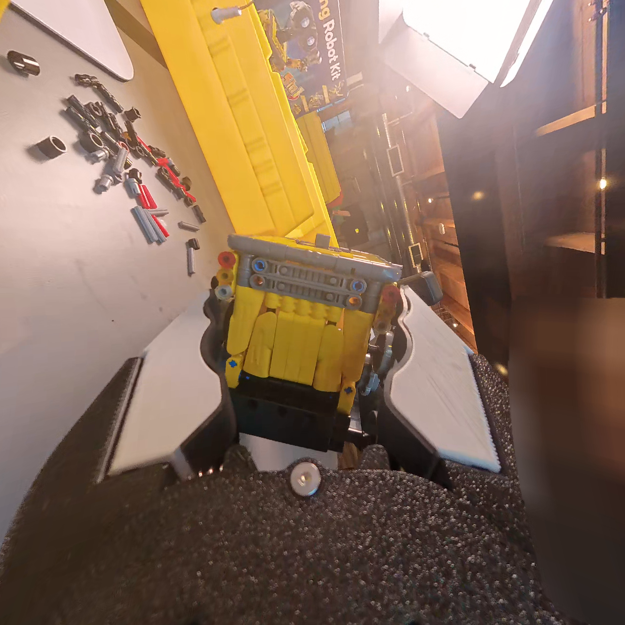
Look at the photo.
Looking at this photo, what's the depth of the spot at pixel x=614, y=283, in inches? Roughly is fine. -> 97 in.
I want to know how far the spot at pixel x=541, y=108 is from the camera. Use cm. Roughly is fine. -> 273 cm.
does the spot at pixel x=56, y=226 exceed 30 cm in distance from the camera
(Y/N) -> N.
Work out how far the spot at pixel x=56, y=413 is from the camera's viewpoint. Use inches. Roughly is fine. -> 4 in.
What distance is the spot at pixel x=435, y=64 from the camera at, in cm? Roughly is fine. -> 52 cm.
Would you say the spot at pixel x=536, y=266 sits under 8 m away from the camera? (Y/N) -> Y.
